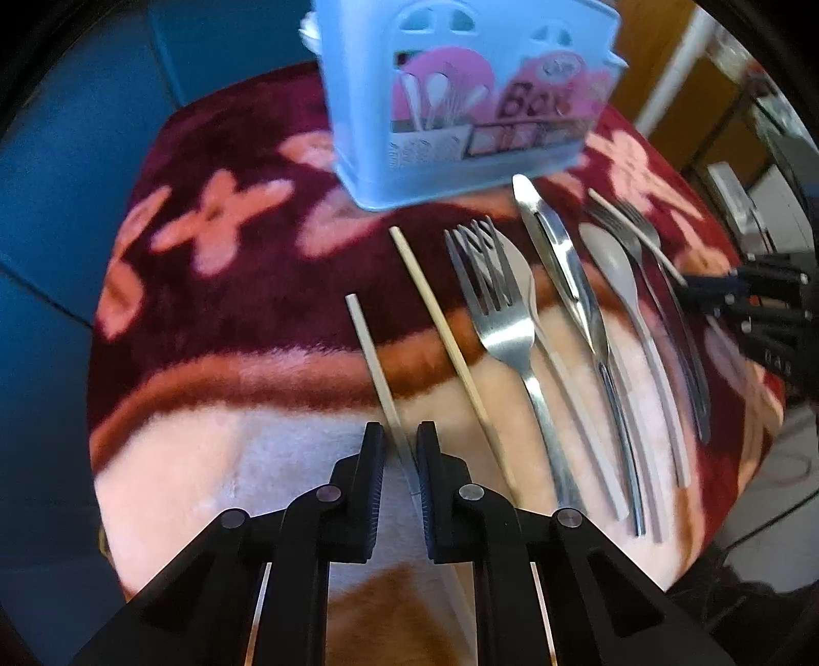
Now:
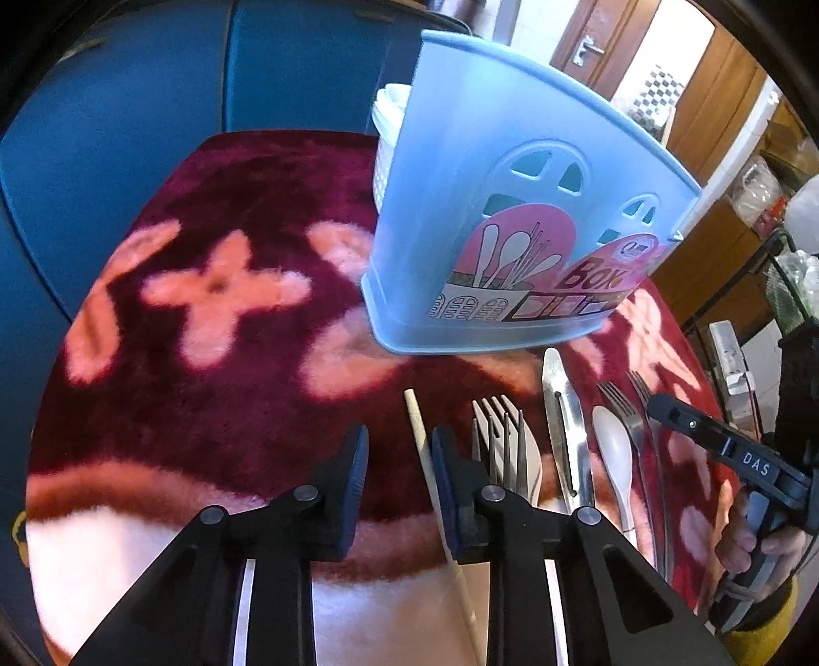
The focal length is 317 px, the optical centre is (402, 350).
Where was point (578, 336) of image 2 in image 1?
[554, 170]
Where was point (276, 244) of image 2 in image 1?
[255, 167]
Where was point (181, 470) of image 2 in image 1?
[213, 352]
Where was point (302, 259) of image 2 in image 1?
[280, 169]
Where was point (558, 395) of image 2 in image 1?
[537, 215]
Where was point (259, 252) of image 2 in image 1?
[243, 178]
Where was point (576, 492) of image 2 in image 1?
[577, 299]
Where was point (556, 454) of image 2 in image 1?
[546, 264]
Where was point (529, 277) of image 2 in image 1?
[465, 111]
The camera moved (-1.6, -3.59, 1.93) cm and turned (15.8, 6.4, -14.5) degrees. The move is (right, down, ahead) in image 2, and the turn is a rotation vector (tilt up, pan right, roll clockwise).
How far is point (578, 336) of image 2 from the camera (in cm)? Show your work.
Match in image 1: (554, 170)
Lens distortion: too large to triangulate
Depth by eye ≈ 19.9 cm
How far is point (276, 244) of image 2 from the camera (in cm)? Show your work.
Match in image 1: (255, 167)
Lens distortion: too large to triangulate
Depth by eye ≈ 18.0 cm
